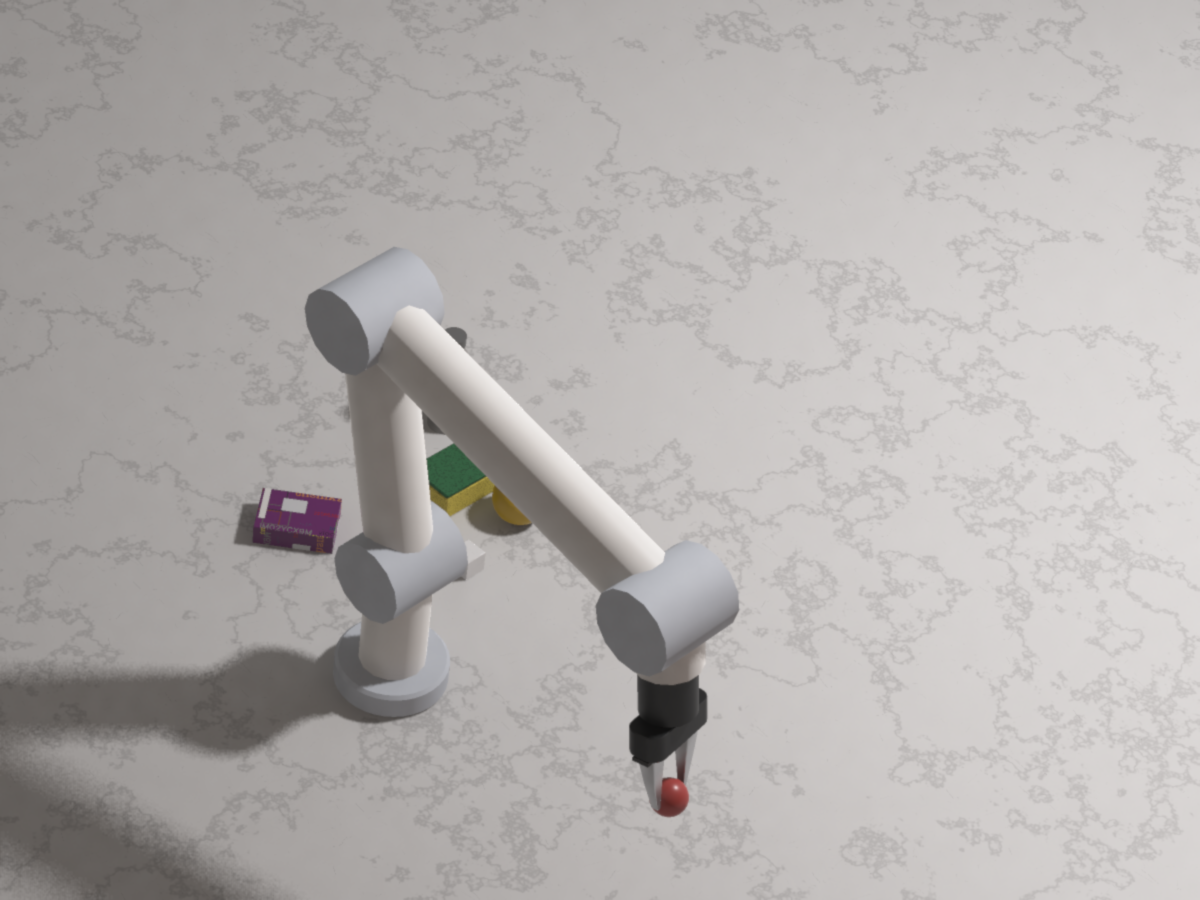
The depth of the box at (297, 520) is 4.39 m.
A straight line from the ball at (672, 797) to the spot at pixel (455, 300) would be 1.02 m long.
In this photo, of the spot at pixel (445, 303) and the ball at (672, 797), the one closer to the camera is the ball at (672, 797).
Seen from the camera, the spot at pixel (980, 637) lies at a depth of 4.40 m.
